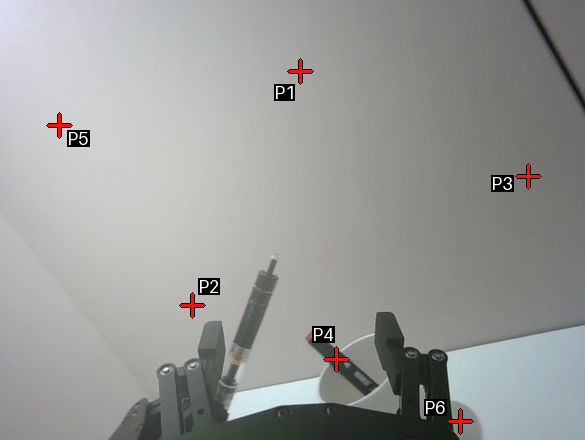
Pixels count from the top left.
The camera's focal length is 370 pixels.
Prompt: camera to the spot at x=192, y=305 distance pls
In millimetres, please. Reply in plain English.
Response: The camera depth at the spot at x=192, y=305 is 644 mm.

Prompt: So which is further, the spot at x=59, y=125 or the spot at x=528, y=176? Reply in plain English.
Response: Between the spot at x=59, y=125 and the spot at x=528, y=176, the object deeper in the scene is the spot at x=59, y=125.

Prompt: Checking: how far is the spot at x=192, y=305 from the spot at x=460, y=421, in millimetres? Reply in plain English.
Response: distance from the spot at x=192, y=305 to the spot at x=460, y=421 is roughly 446 mm

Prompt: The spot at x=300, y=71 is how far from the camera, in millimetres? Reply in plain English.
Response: The depth of the spot at x=300, y=71 is 378 mm.

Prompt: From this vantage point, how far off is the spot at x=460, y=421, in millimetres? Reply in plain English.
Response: The distance from the camera to the spot at x=460, y=421 comes out to 357 mm.

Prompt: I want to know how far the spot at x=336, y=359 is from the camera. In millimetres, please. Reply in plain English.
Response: The z-distance from the camera to the spot at x=336, y=359 is 354 mm.

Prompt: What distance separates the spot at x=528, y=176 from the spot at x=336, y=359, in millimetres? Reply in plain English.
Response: In the real scene, the spot at x=528, y=176 and the spot at x=336, y=359 are separated by 242 mm, point to point.

